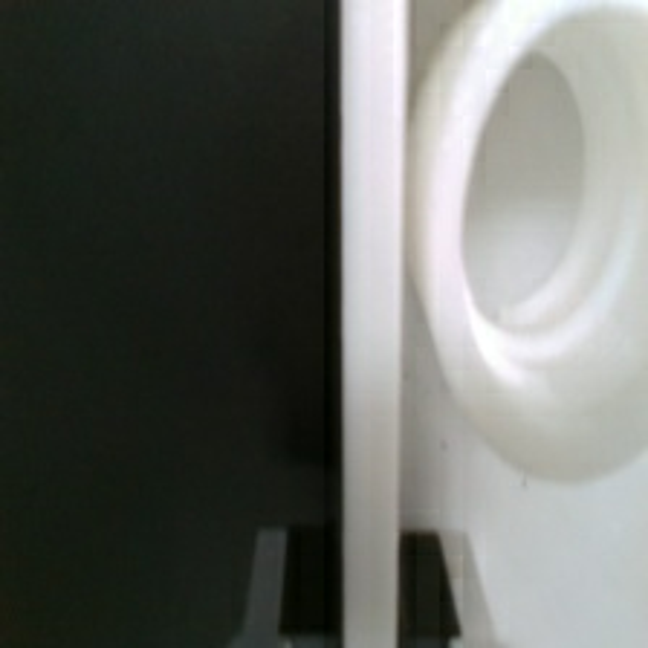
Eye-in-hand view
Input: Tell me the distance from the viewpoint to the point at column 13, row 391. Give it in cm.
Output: 9.3 cm
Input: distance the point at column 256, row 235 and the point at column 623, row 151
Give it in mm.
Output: 59 mm
